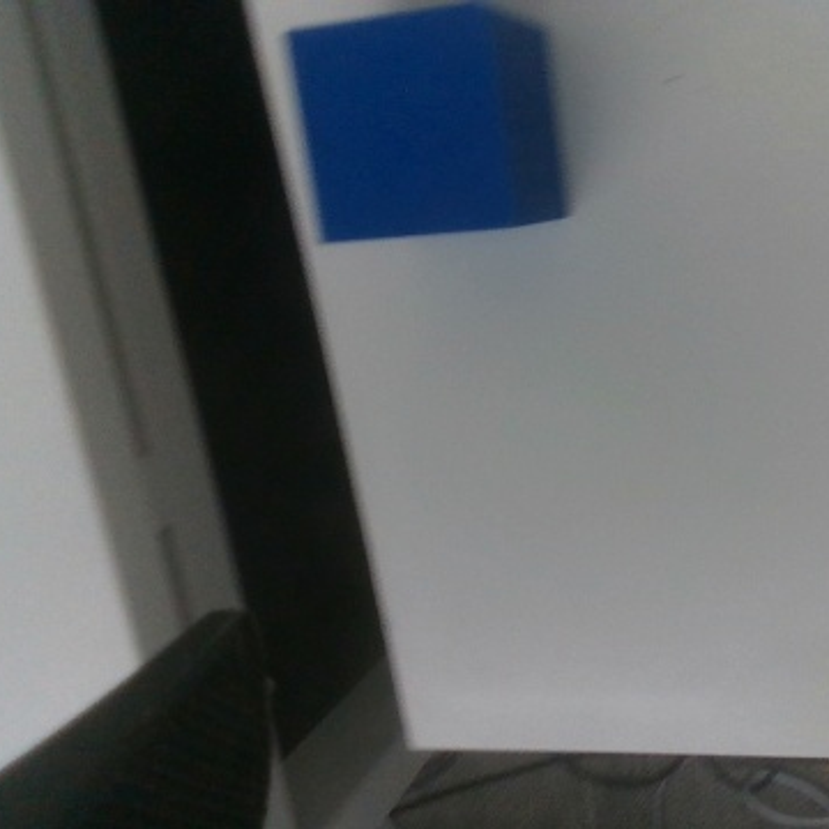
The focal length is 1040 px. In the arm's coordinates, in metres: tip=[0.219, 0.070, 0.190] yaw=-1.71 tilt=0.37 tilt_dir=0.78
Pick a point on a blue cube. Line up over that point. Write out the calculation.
Blue cube: pixel (424, 123)
Where the gripper would land: (762, 424)
Gap right in the picture ≈ -0.068 m
Gap up in the picture ≈ 0.076 m
Picture right, in the arm's axes = (cos(yaw), sin(yaw)) = (cos(-1.71), sin(-1.71)) = (-0.139, -0.990)
Picture up, in the arm's axes = (-sin(yaw), cos(yaw)) = (0.990, -0.139)
Move = gap right × picture right + gap up × picture up = -0.068 × (-0.139, -0.990) + 0.076 × (0.990, -0.139) = (0.085, 0.057) m
Target = tip + move = (0.219, 0.070) + (0.085, 0.057) = (0.304, 0.127) m
Length of the move = √(0.085² + 0.057²) = 0.102 m
Lined up to begin with (within 0.02 m)? 0.102 ≥ 0.02, so no
